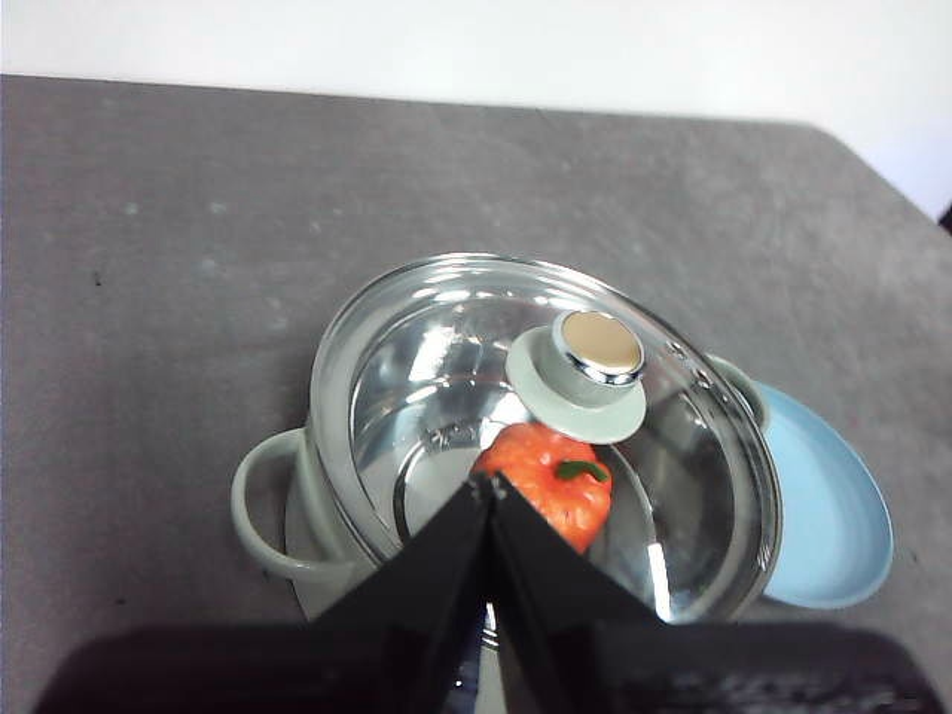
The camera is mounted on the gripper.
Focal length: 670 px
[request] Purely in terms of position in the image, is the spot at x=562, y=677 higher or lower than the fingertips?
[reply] The spot at x=562, y=677 is lower in the image.
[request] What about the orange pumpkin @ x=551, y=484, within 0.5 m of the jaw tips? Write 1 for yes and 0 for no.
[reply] 1
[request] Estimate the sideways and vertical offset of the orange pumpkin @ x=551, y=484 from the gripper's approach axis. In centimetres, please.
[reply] Shift 3.4 cm to the right and 11.5 cm down.
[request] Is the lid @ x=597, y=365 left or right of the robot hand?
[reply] Right.
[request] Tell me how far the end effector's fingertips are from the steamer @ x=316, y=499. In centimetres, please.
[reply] About 17.8 cm from the steamer @ x=316, y=499.
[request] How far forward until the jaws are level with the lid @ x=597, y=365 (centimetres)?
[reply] It's 15.3 cm.
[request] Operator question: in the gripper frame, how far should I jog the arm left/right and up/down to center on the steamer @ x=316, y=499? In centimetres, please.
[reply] The sideways and vertical offset from the gripper's axis to the steamer @ x=316, y=499 is 7.4 cm to the left and 8.7 cm down.
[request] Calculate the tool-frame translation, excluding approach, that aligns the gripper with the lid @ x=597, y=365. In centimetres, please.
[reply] The alignment correction needed for the lid @ x=597, y=365 in gripper coordinates is 4.7 cm to the right and 3.2 cm down.
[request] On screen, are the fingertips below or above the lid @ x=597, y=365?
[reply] In the picture, the fingertips are below the lid @ x=597, y=365.
